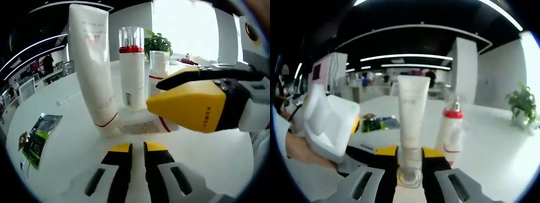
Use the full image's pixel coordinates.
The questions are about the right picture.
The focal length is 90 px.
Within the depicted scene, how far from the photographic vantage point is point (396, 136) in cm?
28.7

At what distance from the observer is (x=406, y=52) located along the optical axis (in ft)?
10.749

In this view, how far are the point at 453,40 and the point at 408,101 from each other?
3.496 metres

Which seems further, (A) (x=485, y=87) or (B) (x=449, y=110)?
(A) (x=485, y=87)

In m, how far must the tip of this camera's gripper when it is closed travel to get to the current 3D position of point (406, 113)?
0.061

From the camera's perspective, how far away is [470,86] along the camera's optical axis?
221.9 centimetres

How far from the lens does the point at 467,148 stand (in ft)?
0.709

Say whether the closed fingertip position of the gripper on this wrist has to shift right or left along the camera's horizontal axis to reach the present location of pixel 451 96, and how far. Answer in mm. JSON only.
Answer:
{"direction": "right", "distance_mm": 68}

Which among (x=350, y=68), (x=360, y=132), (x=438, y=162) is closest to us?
(x=438, y=162)

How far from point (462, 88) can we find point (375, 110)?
256.1 cm

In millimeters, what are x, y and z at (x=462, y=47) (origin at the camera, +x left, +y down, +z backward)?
(-1606, -1812, -1977)

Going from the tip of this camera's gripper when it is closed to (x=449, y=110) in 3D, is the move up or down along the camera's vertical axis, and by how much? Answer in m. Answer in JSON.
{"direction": "up", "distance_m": 0.047}

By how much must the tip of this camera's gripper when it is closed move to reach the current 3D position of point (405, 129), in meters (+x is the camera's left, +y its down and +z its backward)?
(0.021, -0.009, -0.048)

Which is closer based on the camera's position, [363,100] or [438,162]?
[438,162]

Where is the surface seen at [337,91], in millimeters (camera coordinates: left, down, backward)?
(2741, -550, -2558)

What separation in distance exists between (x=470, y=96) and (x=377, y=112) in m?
2.715

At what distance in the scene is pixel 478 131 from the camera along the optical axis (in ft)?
1.028

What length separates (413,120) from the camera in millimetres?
170

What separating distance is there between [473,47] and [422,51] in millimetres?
2108

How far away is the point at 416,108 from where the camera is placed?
165 mm

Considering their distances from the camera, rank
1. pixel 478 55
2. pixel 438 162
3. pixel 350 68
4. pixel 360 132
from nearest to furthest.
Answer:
pixel 438 162, pixel 360 132, pixel 478 55, pixel 350 68

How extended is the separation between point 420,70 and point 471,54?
7.043ft

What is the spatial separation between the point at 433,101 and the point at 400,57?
3.290 meters

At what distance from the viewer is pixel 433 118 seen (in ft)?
1.476

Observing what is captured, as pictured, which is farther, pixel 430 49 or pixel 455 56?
pixel 430 49

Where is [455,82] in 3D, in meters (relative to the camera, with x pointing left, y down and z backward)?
(-1.356, -0.710, -2.432)

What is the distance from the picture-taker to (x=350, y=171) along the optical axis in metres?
0.123
